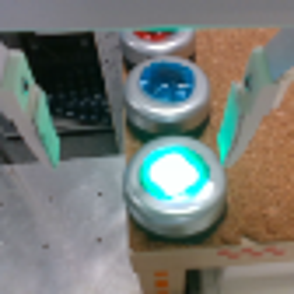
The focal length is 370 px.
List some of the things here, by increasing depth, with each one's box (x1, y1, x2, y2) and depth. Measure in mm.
- round silver push light: [122, 136, 224, 238], 230 mm
- round silver push light: [126, 56, 210, 133], 279 mm
- round silver push light: [119, 28, 196, 66], 316 mm
- black keyboard: [21, 32, 112, 130], 1904 mm

